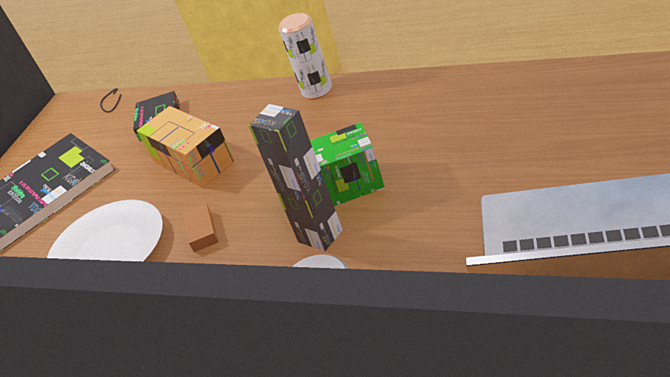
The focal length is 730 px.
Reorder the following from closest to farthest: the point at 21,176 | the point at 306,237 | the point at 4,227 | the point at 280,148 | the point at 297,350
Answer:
the point at 297,350 → the point at 280,148 → the point at 306,237 → the point at 4,227 → the point at 21,176

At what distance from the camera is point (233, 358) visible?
370 mm

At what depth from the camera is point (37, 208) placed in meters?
1.15

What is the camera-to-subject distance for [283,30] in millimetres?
1128

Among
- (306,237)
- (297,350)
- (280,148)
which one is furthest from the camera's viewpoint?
(306,237)

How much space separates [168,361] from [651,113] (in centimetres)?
79.4

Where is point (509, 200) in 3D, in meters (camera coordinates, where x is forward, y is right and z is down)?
(0.905, 0.215, 0.015)

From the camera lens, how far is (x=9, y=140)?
1.38 metres

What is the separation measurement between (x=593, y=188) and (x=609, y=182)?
0.067 feet

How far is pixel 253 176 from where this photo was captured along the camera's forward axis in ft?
3.59

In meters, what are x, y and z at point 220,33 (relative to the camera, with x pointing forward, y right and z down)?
(2.712, -0.421, -0.573)

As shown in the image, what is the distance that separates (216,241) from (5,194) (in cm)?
42.9

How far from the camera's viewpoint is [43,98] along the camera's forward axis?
1.46 meters

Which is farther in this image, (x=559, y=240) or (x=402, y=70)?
(x=402, y=70)

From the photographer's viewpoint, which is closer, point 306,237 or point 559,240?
point 559,240

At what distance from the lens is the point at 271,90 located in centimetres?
126.2

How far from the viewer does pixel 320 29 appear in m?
2.72

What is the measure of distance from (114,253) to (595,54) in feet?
6.52

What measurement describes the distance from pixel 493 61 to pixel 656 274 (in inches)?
83.02

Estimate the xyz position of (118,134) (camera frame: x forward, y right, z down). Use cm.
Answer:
(128.7, -37.9, -9.5)

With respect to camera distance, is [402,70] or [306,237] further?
[402,70]

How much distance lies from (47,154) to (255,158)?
39.3 cm

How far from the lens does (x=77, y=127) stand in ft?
4.40
